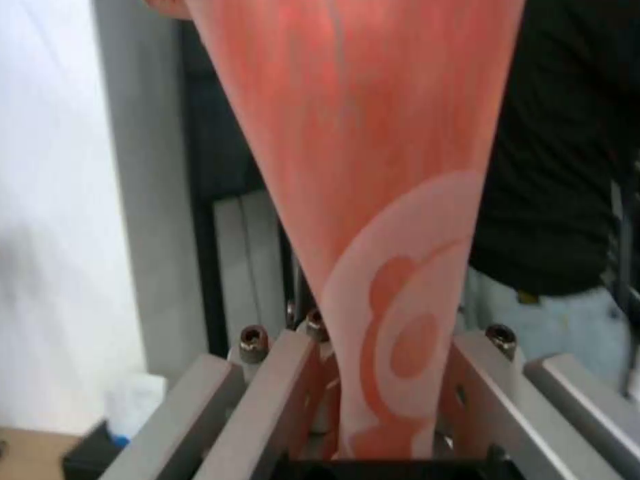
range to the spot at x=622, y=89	62.2cm
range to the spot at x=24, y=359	81.2cm
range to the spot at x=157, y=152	76.1cm
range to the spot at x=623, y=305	73.9cm
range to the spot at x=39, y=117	69.1cm
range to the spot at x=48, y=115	68.5cm
